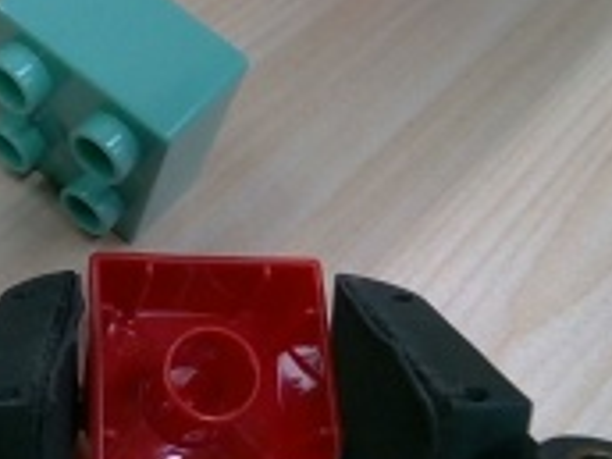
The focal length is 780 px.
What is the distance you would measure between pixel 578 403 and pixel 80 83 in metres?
0.099

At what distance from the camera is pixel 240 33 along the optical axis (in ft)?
0.501

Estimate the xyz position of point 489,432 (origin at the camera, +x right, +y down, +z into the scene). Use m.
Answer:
(0.015, 0.018, 0.071)

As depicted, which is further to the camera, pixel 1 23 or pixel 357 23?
pixel 357 23

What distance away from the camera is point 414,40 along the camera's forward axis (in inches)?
6.58

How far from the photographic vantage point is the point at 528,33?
0.179 m

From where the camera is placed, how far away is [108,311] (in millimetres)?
91

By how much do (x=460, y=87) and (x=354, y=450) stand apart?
97 millimetres

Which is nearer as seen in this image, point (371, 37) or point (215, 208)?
point (215, 208)

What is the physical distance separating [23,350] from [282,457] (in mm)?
33

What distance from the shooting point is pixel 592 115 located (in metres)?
0.174

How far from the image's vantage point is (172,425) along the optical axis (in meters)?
0.084

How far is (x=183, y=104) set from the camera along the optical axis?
0.104 m

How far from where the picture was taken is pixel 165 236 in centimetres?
12.8

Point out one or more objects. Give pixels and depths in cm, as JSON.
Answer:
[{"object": "red brick", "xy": [208, 386], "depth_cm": 8.8}]

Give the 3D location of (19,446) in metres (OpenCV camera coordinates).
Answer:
(-0.026, 0.019, 0.065)

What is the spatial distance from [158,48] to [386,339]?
5.3 cm
